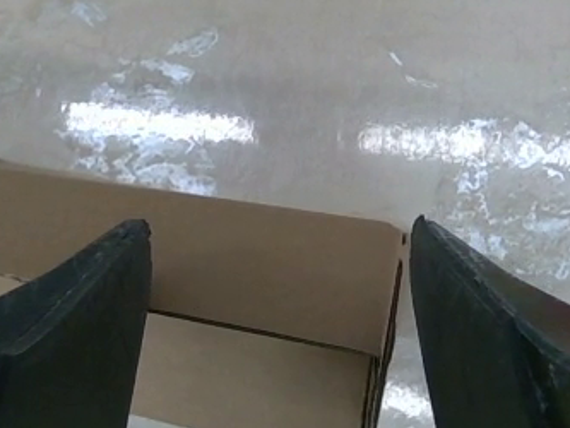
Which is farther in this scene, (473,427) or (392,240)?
(392,240)

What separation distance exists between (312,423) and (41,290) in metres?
0.100

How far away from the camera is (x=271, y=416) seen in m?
0.186

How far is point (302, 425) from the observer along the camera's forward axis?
0.183 m

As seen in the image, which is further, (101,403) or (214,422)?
(214,422)

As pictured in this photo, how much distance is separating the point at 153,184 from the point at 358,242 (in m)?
0.234

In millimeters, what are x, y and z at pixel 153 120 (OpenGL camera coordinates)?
(-78, 56, -397)

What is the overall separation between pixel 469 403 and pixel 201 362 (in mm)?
92

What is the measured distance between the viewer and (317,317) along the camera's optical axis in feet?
0.560

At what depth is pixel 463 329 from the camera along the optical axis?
0.110 meters

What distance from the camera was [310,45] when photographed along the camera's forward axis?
37.7 cm

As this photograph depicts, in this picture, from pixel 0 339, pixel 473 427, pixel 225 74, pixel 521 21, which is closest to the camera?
pixel 0 339

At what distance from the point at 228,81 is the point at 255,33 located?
1.26 inches

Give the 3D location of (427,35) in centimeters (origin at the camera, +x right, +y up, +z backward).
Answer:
(7.8, 9.9, -36.4)

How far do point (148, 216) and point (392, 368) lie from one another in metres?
0.211

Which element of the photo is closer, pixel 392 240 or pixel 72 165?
pixel 392 240

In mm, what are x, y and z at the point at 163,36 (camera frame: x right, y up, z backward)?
(-73, 106, -395)

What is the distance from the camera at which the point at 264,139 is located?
0.383 meters

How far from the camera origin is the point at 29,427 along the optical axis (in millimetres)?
83

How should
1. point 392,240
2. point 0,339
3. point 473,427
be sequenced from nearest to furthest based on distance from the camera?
1. point 0,339
2. point 473,427
3. point 392,240

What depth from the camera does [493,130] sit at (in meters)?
0.357

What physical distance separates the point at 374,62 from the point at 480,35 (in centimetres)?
5.9

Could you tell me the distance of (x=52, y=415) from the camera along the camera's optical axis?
0.297 feet
